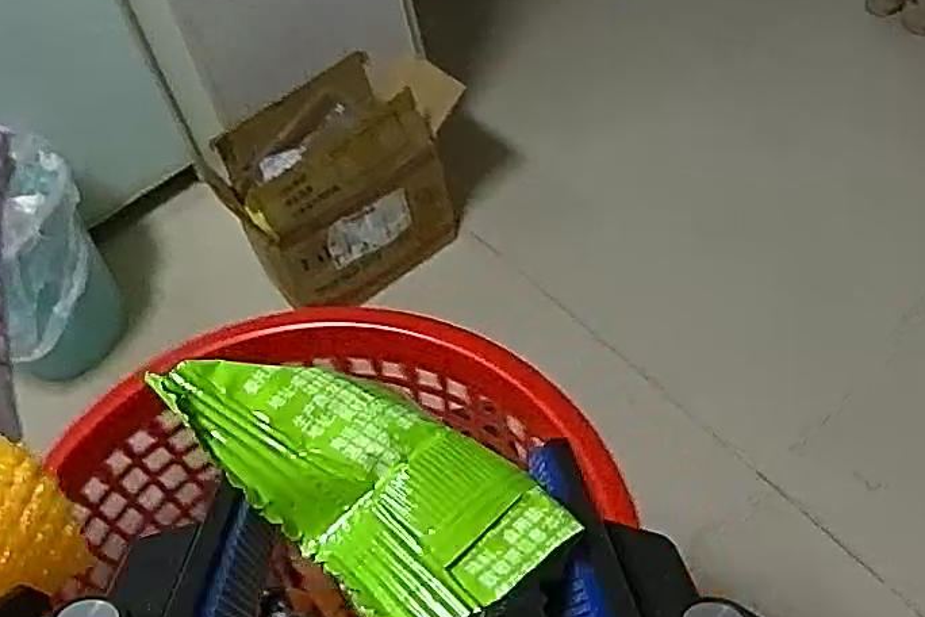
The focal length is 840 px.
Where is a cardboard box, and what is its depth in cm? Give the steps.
Location: (330, 179)
Opposite edges: (252, 243), (443, 121)
Apparent span = √((443 - 252)² + (243 - 121)²) = 227 px
Physical span ≈ 29.6 cm
Distance = focal length · physical span / apparent span = 840 · 29.6 / 227 = 109.5 cm
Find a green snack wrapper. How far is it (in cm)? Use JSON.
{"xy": [428, 527], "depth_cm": 9.3}
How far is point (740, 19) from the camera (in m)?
1.443
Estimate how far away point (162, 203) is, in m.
1.426
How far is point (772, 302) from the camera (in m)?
1.018
